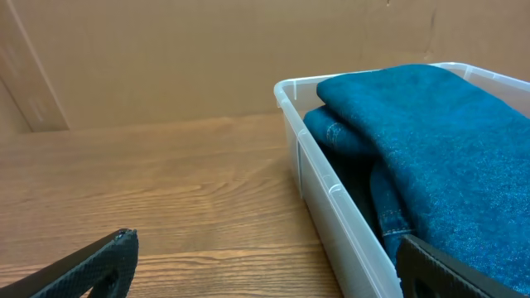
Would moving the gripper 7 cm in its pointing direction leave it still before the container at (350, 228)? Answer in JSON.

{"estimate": false}

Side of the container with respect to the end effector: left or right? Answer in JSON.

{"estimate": "right"}

